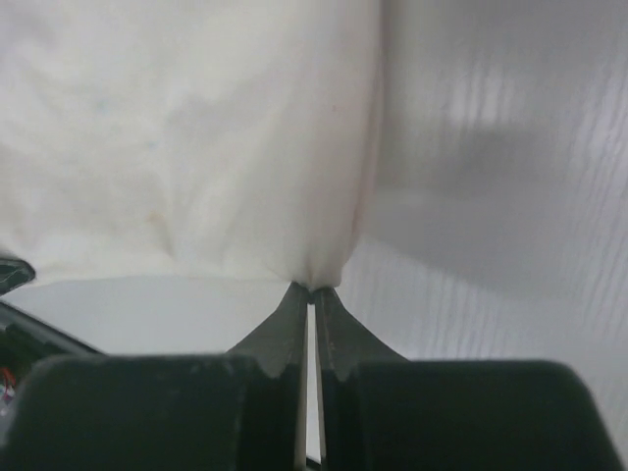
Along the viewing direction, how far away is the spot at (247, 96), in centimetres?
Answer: 17.8 centimetres or so.
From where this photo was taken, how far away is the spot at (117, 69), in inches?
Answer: About 8.3 inches.
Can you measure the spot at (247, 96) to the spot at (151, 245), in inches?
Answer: They're about 4.9 inches apart.
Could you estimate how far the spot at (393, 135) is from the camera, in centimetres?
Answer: The spot at (393, 135) sits about 16.2 centimetres away.
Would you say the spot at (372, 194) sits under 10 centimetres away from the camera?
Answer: No
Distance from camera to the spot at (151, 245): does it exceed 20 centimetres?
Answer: Yes
